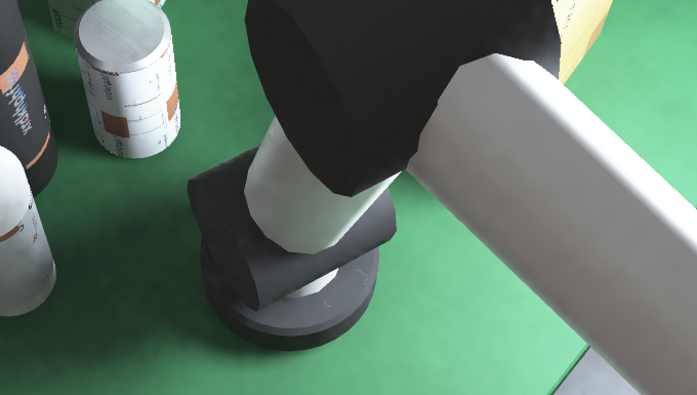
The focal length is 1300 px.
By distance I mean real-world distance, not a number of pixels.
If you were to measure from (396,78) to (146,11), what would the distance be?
1.369 ft

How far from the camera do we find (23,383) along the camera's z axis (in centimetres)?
89.6

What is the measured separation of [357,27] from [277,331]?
40.2 cm

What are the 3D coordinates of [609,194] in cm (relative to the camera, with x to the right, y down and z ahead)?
(10.7, -0.1, 53.0)

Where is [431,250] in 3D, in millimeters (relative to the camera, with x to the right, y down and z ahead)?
(61, 40, 962)

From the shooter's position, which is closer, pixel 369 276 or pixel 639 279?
pixel 639 279

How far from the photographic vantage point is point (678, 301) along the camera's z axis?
1.714ft

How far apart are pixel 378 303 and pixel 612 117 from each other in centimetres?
25.1

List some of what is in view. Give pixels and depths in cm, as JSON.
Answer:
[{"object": "can", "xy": [128, 75], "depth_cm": 88.6}]

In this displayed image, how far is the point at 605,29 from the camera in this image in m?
1.071

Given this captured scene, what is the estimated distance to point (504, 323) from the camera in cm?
93.6

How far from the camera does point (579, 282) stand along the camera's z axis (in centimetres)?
53.3

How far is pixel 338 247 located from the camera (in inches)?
32.97

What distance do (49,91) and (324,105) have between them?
524 millimetres

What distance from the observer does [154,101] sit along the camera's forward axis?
92.5cm

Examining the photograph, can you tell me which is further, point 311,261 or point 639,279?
point 311,261

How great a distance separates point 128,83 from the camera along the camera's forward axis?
89.5 cm

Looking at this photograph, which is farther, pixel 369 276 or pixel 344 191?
pixel 369 276
